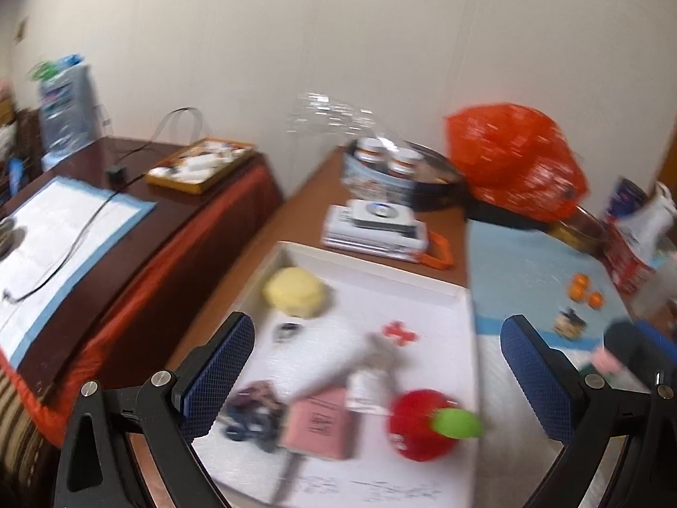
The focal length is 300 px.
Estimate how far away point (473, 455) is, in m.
0.198
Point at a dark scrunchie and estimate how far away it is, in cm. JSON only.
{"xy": [248, 409], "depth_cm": 21.4}
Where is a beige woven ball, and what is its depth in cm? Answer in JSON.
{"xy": [569, 322], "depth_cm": 37.4}
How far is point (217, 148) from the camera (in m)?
0.771
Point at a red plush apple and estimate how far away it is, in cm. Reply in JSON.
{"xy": [422, 419], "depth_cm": 21.3}
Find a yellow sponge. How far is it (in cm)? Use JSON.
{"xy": [294, 291], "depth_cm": 32.5}
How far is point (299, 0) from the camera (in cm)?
58.5
